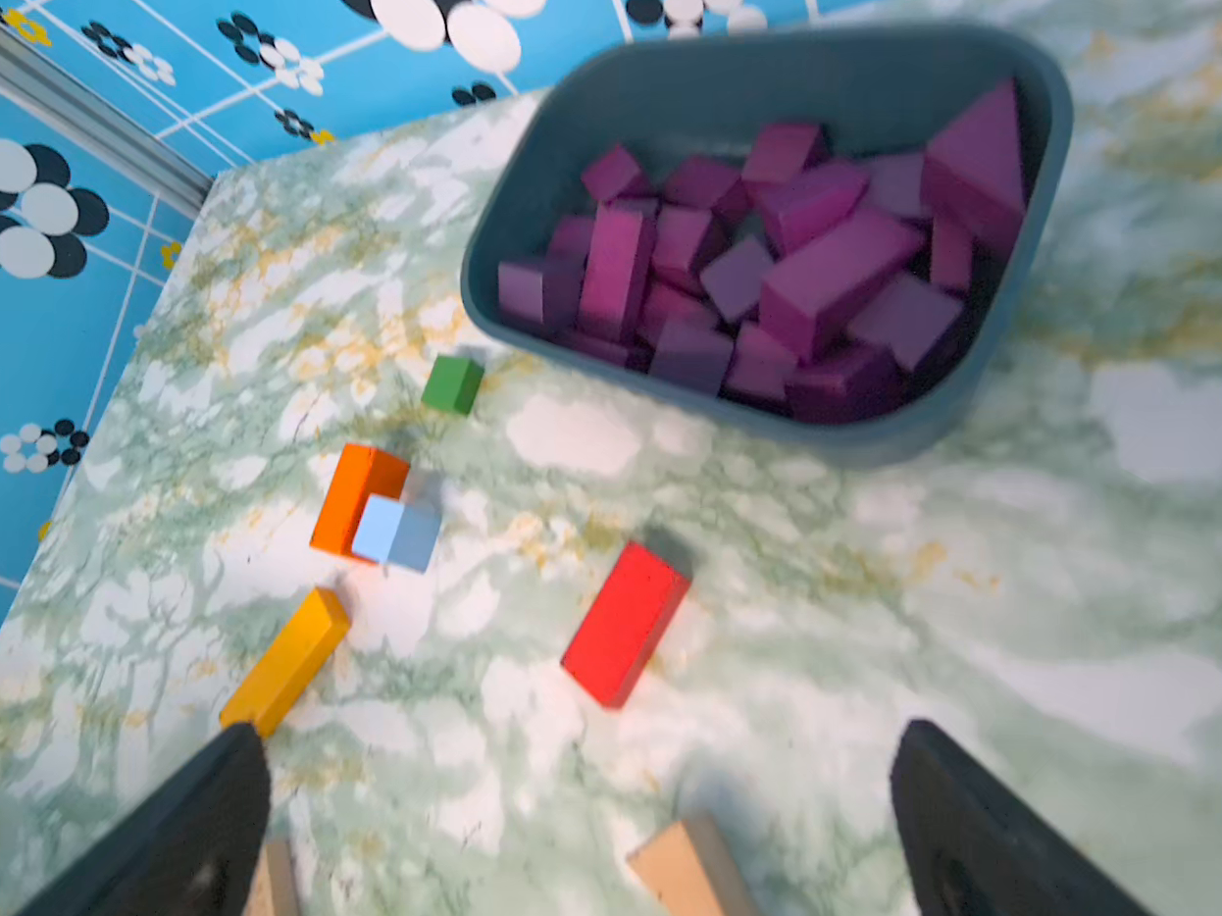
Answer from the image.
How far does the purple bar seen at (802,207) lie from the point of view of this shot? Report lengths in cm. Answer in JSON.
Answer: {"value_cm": 28}
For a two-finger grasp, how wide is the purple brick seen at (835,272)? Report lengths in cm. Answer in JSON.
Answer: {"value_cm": 3}
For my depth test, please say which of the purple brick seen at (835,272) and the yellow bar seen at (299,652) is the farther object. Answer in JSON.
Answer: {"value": "yellow bar"}
